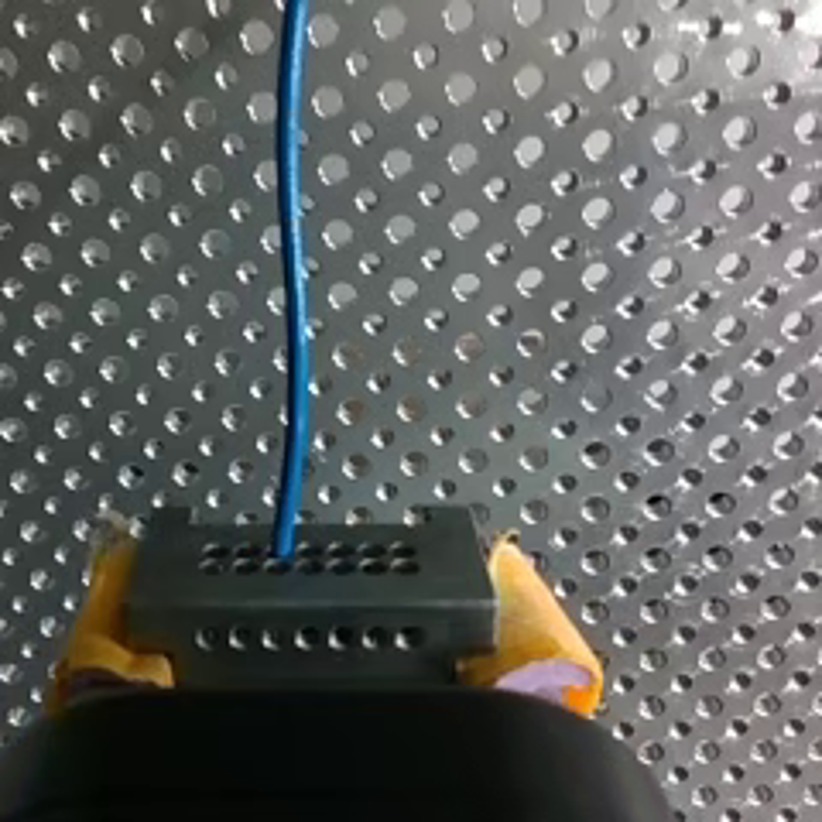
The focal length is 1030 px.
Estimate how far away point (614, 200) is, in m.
0.32
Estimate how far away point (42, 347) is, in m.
0.35
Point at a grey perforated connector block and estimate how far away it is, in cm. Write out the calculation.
Location: (361, 614)
Edges: (128, 597), (494, 597)
Apparent size = 494 - 128 = 366 px
True size ≈ 4.1 cm
Distance from the camera = focal length × true size / apparent size = 1030 × 4.1 / 366 = 11.5 cm
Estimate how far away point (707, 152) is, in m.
0.31
